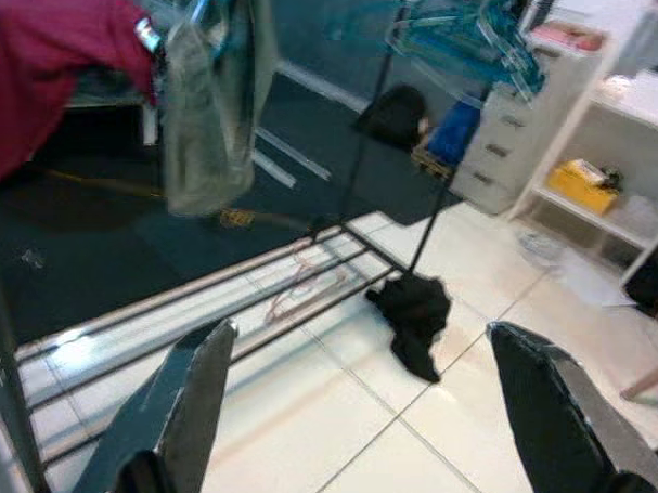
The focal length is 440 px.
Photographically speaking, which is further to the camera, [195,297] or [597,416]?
[195,297]

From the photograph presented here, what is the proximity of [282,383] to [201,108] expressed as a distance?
2.456ft

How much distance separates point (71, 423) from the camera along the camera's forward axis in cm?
85.8

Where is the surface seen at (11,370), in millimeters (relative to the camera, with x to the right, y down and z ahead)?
(-391, 152, 536)

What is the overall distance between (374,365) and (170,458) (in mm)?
1148

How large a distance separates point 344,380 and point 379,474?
0.237 m

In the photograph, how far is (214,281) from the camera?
124.7 centimetres

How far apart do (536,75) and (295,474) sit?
35.79 inches

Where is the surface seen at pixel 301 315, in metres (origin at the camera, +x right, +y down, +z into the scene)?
(-0.076, 0.196, 1.238)

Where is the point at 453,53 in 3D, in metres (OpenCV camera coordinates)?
(0.245, -0.379, 0.862)

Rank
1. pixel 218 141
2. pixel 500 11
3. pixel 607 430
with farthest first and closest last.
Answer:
pixel 500 11, pixel 218 141, pixel 607 430

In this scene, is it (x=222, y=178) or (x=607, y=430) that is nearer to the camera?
(x=607, y=430)

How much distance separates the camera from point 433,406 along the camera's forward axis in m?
1.116

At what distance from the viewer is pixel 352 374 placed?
1.130 metres

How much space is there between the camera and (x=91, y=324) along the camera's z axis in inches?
41.04

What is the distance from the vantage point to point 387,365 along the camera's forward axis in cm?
118.7

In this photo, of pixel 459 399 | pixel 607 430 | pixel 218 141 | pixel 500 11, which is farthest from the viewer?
pixel 459 399

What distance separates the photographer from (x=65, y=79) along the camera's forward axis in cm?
125.8

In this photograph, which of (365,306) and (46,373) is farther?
(365,306)

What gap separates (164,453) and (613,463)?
0.070 meters

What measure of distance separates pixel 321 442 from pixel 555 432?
0.963m

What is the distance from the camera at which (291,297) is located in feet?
4.220

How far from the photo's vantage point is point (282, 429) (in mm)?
960
